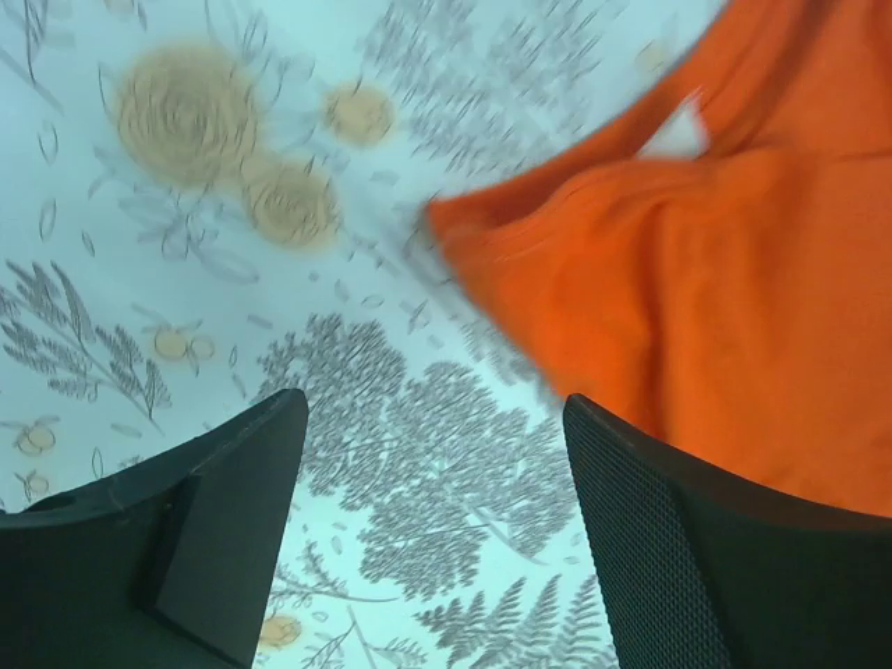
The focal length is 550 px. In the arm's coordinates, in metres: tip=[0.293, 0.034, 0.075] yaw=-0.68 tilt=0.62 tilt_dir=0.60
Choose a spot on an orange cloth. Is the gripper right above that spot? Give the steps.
Orange cloth: at (707, 293)
Going straight down, the gripper lands at: (397, 337)
Error right in the image ≈ 0.118 m
Error up in the image ≈ 0.018 m
Image right, in the arm's axes = (cos(yaw), sin(yaw)) = (cos(-0.68), sin(-0.68)) = (0.778, -0.629)
Image up, in the arm's axes = (-sin(yaw), cos(yaw)) = (0.629, 0.778)
Move = error right · image right + error up · image up = 0.118 · (0.778, -0.629) + 0.018 · (0.629, 0.778) = (0.103, -0.060) m
Goal = tip + move = (0.293, 0.034) + (0.103, -0.060) = (0.396, -0.026) m
Length of the move = √(0.103² + (-0.060)²) = 0.119 m
Lined up (within 0.02 m)? 0.119 ≥ 0.02, so no
